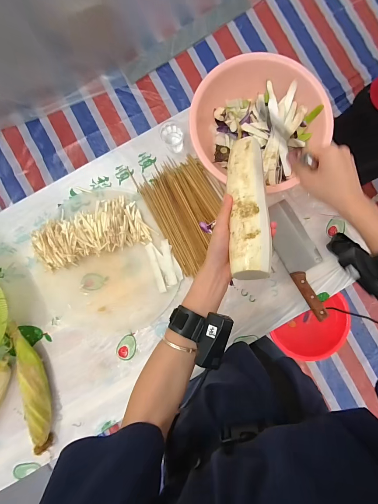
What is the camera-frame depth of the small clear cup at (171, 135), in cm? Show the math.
Edges: (163, 123), (183, 150)
Physical size across the line of sight ≈ 7.8 cm
Size in pixels = √((183 - 163)² + (150 - 123)²) = 34 px
Focal length ≈ 250 px
Distance = focal length × physical size / size in pixels = 250 × 7.8 / 34 = 57.4 cm
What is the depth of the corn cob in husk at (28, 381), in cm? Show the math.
Edges: (14, 323), (40, 454)
Physical size across the line of sight ≈ 29.3 cm
Size in pixels = √((40 - 14)² + (454 - 323)²) = 134 px
Distance = focal length × physical size / size in pixels = 250 × 29.3 / 134 = 54.7 cm
